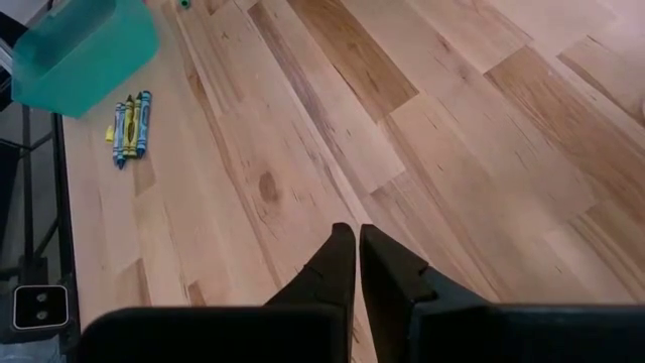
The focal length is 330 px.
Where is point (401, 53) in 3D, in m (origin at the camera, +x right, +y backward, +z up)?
(0.064, -0.284, 0.111)

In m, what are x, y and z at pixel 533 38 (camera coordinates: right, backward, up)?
(0.154, -0.243, 0.107)

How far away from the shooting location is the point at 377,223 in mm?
247

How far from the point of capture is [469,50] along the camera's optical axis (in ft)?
0.855

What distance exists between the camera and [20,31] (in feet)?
1.594

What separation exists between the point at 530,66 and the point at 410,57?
0.091 meters

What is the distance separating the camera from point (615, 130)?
206 millimetres

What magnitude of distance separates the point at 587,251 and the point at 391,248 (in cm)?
17.7

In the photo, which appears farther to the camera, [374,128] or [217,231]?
[217,231]

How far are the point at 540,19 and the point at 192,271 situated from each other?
35.6cm

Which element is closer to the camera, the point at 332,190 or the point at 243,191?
the point at 332,190

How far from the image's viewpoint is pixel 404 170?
0.824 feet

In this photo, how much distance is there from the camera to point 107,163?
0.398m

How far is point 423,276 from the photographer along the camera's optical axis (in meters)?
0.069

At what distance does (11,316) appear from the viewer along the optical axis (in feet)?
0.948

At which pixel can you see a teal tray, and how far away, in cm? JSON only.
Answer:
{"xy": [86, 50], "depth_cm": 38.7}

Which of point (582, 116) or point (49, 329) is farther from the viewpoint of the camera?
point (49, 329)

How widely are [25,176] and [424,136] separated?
2.698m
